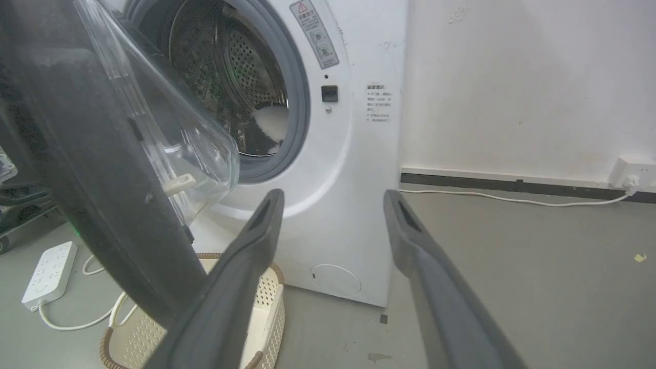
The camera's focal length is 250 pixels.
> Let me check the distance from the surface at column 572, row 215 to the surface at column 349, row 219.
A. 36 cm B. 17 cm C. 78 cm
C
> i need the depth for the surface at column 378, row 255
A. 211 cm B. 45 cm C. 456 cm D. 98 cm
B
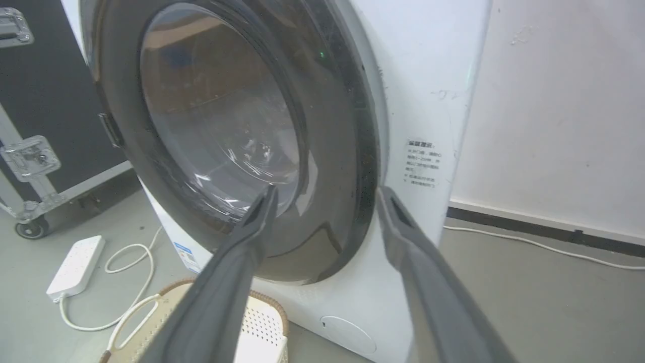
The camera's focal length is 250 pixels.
> Let me check the distance from the surface at column 169, row 301 to the surface at column 309, row 80.
A. 55 cm B. 33 cm
A
> i need the depth for the surface at column 534, row 88
A. 56 cm B. 112 cm C. 28 cm
A
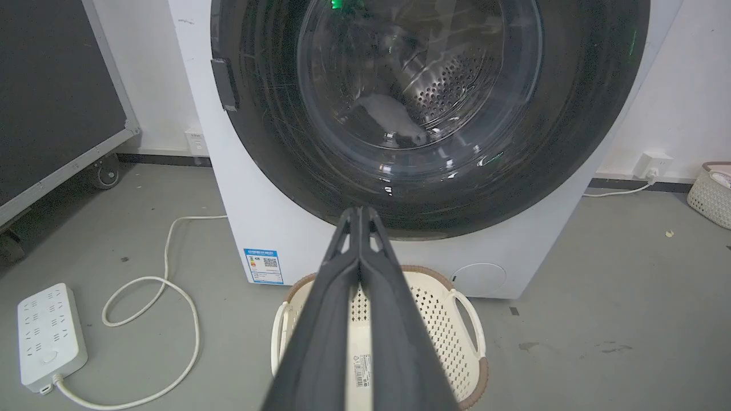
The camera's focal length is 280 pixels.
> Let me check the distance from the surface at column 609, row 364 to the surface at column 117, row 295.
A. 232 cm B. 107 cm C. 50 cm
B
> i need the depth for the surface at column 532, row 82
A. 11 cm B. 20 cm C. 35 cm D. 6 cm
C
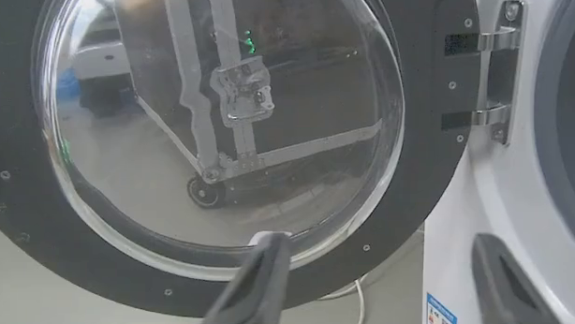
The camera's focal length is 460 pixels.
> Let me check the distance from the surface at column 83, row 268 to the surface at column 246, row 74.
A. 93 cm B. 47 cm C. 24 cm D. 12 cm
C
> i need the depth for the surface at column 246, row 74
A. 21 cm B. 37 cm
B
